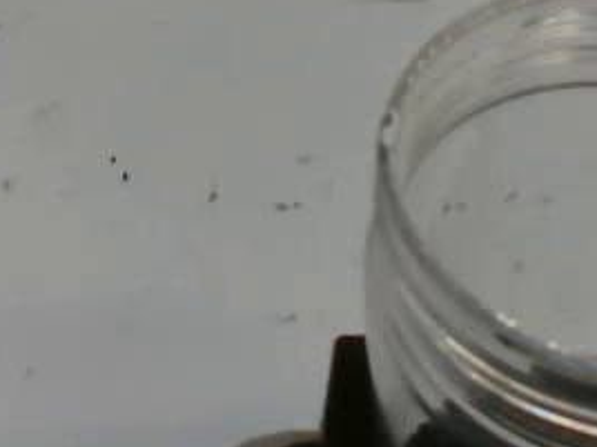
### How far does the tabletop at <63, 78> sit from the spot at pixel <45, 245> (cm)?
~8.8 cm

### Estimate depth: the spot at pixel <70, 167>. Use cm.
~46.4 cm

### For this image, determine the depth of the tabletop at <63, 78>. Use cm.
~50.1 cm

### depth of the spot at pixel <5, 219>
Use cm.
~44.7 cm

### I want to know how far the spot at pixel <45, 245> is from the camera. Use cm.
~43.7 cm

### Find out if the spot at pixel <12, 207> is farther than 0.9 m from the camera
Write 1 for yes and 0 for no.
0

